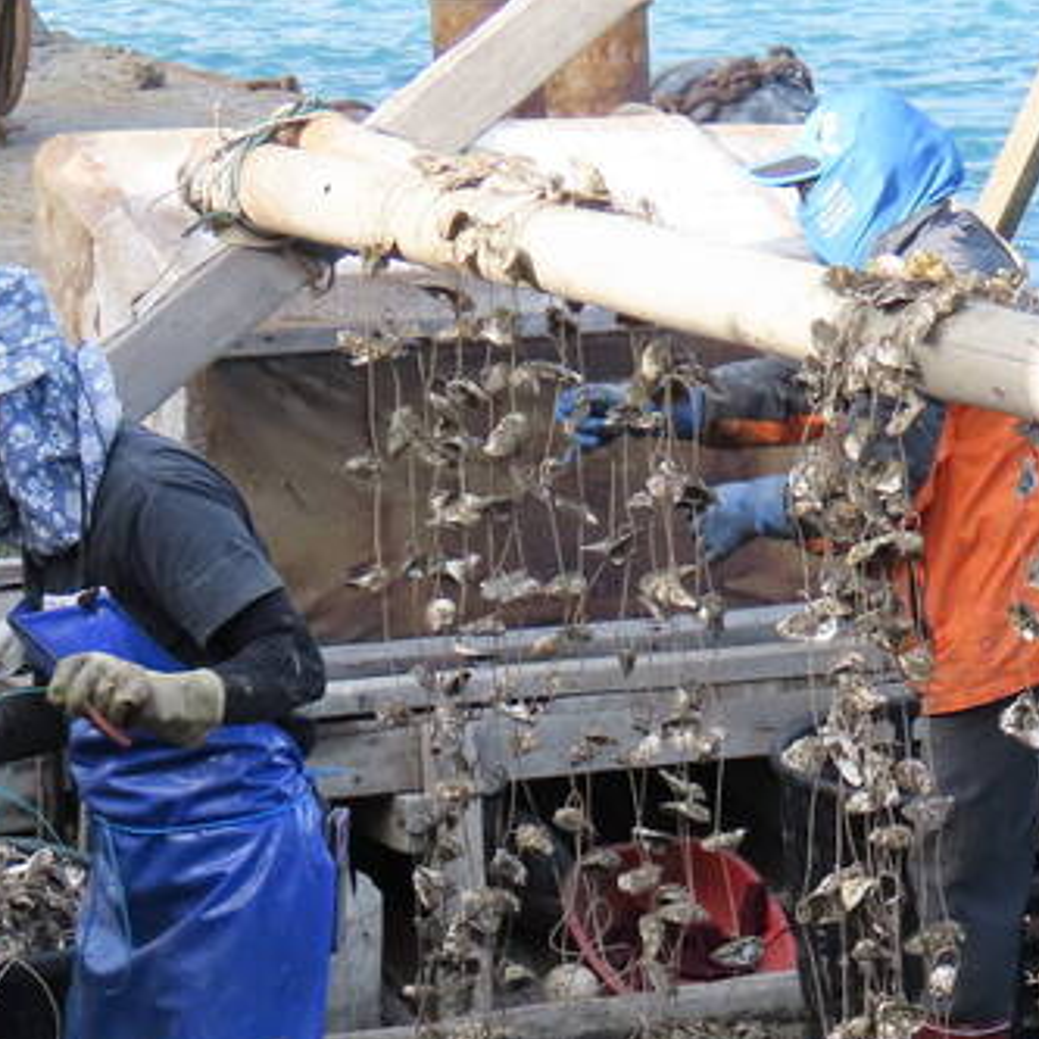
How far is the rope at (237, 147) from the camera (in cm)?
571.1
